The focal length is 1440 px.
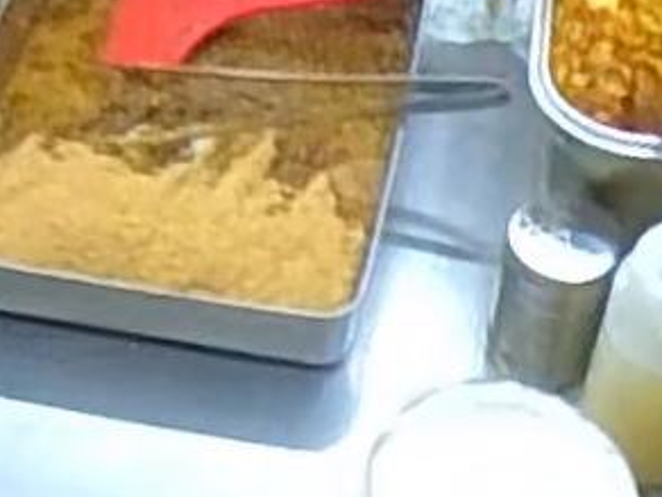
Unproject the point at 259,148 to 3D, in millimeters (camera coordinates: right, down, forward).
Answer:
(-47, -66, 961)

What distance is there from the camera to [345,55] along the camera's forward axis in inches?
40.64

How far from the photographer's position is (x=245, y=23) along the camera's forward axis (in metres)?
1.026

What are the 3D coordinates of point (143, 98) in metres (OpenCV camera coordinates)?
(-0.130, -0.104, 0.996)

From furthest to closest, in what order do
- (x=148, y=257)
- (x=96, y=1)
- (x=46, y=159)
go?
(x=96, y=1) → (x=46, y=159) → (x=148, y=257)

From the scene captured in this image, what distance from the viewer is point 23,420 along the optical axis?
2.727 feet

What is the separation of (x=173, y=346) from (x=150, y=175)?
12.1cm

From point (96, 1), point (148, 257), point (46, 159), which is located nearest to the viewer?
point (148, 257)

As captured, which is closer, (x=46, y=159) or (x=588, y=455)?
(x=588, y=455)

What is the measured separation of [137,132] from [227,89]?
73 mm

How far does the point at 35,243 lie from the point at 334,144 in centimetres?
21.3

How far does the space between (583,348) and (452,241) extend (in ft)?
0.516

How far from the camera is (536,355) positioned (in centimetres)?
82.2

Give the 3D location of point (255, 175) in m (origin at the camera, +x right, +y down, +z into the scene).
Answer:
(-0.049, -0.047, 0.934)

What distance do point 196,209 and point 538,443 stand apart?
26.8cm

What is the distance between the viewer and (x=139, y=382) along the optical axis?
2.796ft

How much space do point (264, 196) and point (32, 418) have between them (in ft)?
0.669

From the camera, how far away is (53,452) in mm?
821

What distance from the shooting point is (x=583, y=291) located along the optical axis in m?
0.790

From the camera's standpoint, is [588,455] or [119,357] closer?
[588,455]

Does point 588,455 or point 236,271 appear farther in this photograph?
point 236,271

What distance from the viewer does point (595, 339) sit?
78.6cm

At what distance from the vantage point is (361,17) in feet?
3.403
